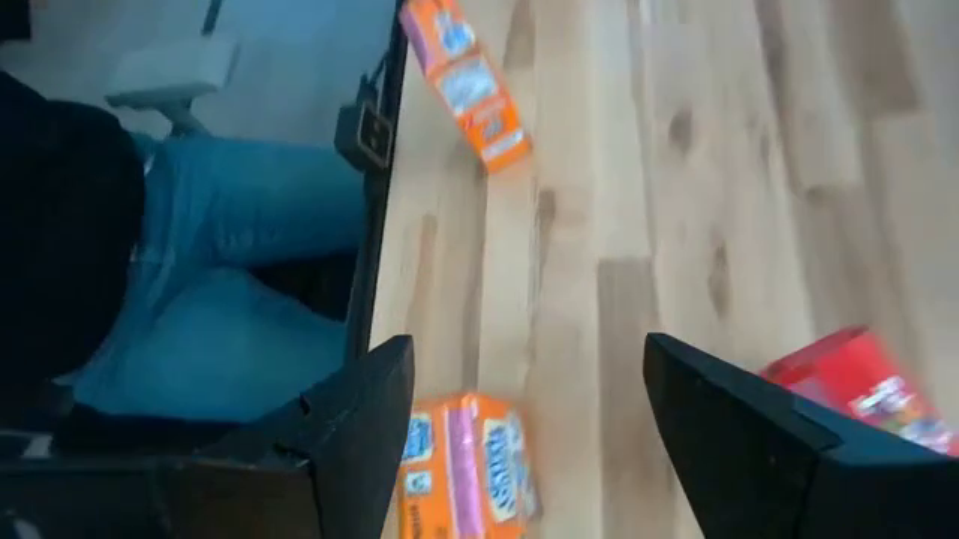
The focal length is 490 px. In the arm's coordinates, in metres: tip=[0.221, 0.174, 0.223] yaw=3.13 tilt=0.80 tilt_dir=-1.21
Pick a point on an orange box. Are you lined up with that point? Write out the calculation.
Orange box: at (466, 464)
Spot straight below the gripper: (631, 423)
Gap right in the image ≈ -0.065 m
Gap up in the image ≈ -0.025 m
Image right, in the arm's axes = (cos(yaw), sin(yaw)) = (cos(3.13), sin(3.13)) = (-1.000, 0.012)
Image up, in the arm's axes = (-sin(yaw), cos(yaw)) = (-0.012, -1.000)
Move = gap right · image right + gap up · image up = -0.065 · (-1.000, 0.012) + (-0.025) · (-0.012, -1.000) = (0.065, 0.024) m
Target = tip + move = (0.221, 0.174) + (0.065, 0.024) = (0.286, 0.198) m
Length of the move = √(0.065² + 0.024²) = 0.069 m
Lined up (within 0.02 m)? 0.069 ≥ 0.02, so no
